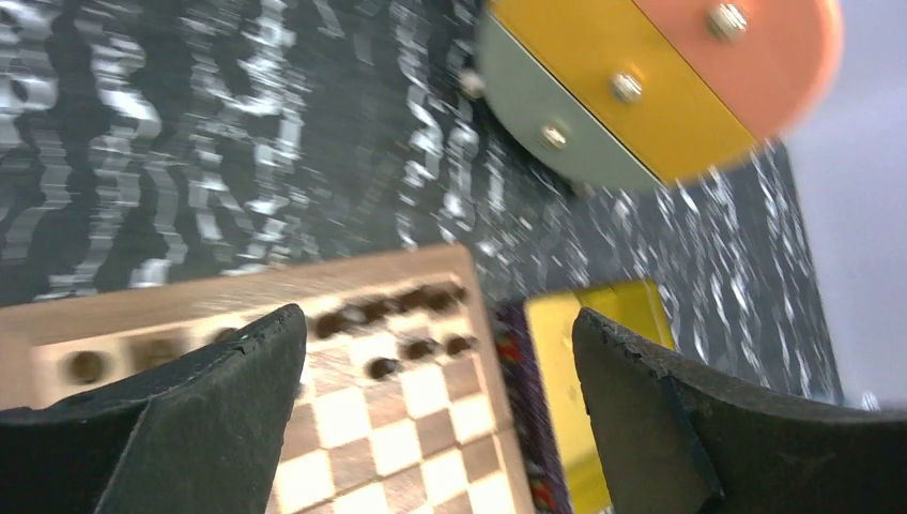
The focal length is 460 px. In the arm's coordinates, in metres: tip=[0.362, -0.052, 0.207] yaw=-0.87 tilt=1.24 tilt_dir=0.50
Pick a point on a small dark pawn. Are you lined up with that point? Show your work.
Small dark pawn: at (382, 368)
Spot straight below the gripper: (292, 362)
Offset right in the image ≈ 0.054 m
Offset up in the image ≈ -0.003 m
Image right, in the arm's axes = (cos(yaw), sin(yaw)) = (cos(-0.87), sin(-0.87)) = (0.645, -0.764)
Image up, in the arm's axes = (-sin(yaw), cos(yaw)) = (0.764, 0.645)
Move = offset right × image right + offset up × image up = 0.054 × (0.645, -0.764) + (-0.003) × (0.764, 0.645) = (0.033, -0.043) m
Goal = tip + move = (0.362, -0.052) + (0.033, -0.043) = (0.395, -0.095) m
Distance to move = √(0.033² + (-0.043)²) = 0.054 m
Lined up (within 0.02 m)? 0.054 ≥ 0.02, so no
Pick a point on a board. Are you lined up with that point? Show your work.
Board: at (401, 444)
Spot straight below the gripper: (292, 362)
Offset right in the image ≈ 0.070 m
Offset up in the image ≈ -0.052 m
Image right, in the arm's axes = (cos(yaw), sin(yaw)) = (cos(-0.87), sin(-0.87)) = (0.645, -0.764)
Image up, in the arm's axes = (-sin(yaw), cos(yaw)) = (0.764, 0.645)
Move = offset right × image right + offset up × image up = 0.070 × (0.645, -0.764) + (-0.052) × (0.764, 0.645) = (0.005, -0.087) m
Goal = tip + move = (0.362, -0.052) + (0.005, -0.087) = (0.367, -0.139) m
Distance to move = √(0.005² + (-0.087)²) = 0.087 m
Lined up (within 0.02 m)? 0.087 ≥ 0.02, so no
